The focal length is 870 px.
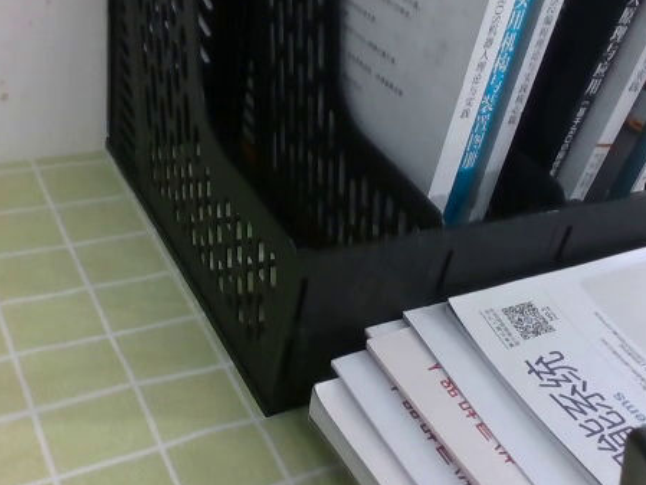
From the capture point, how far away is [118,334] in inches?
18.75

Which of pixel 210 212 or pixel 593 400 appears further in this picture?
pixel 210 212

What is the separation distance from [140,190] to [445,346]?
24.2cm

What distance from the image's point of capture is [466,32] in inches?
16.29

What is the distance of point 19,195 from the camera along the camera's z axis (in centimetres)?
56.0

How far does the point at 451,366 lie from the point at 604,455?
0.080m

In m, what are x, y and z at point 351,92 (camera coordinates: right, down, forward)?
(0.016, -0.085, 0.497)

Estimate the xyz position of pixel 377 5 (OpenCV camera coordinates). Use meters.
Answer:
(0.029, -0.124, 0.461)

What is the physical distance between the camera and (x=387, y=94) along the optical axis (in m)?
0.471

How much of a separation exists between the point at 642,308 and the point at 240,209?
22.5 centimetres

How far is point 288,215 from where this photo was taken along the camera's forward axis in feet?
1.873

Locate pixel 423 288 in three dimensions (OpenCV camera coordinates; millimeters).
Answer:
(50, 23, 433)

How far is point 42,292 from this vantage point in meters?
0.493

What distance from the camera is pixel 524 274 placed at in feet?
1.555

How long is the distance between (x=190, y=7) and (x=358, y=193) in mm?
133

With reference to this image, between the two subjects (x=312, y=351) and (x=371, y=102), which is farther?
(x=371, y=102)

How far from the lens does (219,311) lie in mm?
479

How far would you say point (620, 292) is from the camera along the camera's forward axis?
0.481 m

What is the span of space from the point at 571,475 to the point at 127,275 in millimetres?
275

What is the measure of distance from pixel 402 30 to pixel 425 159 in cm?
6.6
